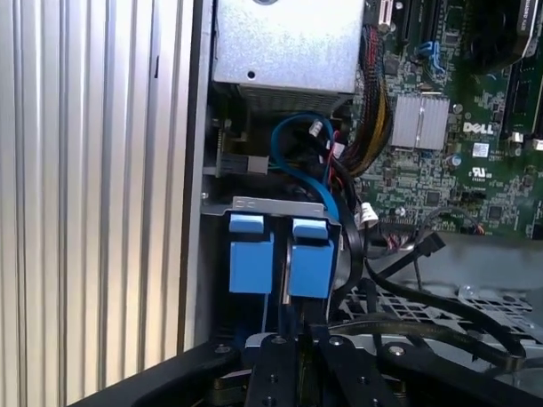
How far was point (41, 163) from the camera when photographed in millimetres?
315

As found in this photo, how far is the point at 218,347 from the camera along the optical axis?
0.367 ft

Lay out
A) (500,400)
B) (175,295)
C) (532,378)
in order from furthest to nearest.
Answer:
(175,295) > (532,378) > (500,400)

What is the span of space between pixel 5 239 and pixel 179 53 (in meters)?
0.236

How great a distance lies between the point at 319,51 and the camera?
0.151 metres

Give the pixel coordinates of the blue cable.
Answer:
(319, 189)

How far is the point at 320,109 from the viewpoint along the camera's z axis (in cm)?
20.3

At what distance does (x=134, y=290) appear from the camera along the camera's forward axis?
33.2cm

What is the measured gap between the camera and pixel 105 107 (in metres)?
0.310

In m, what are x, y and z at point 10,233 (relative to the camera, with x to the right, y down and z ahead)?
(-0.244, 0.028, 0.324)

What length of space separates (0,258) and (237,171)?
286 millimetres

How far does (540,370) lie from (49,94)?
41.8cm

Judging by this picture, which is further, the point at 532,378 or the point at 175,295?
the point at 175,295

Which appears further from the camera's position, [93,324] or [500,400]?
[93,324]

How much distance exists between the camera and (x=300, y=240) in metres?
0.173

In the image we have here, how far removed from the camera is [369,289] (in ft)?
0.872

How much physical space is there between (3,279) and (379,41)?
38.2 centimetres

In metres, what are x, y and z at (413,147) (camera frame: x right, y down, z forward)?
(0.120, -0.047, 0.297)
